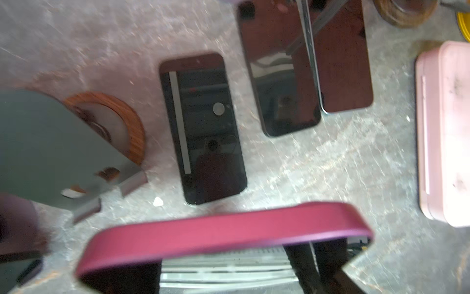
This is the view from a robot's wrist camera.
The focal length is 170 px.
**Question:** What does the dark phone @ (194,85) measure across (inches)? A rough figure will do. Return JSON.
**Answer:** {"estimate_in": 3}

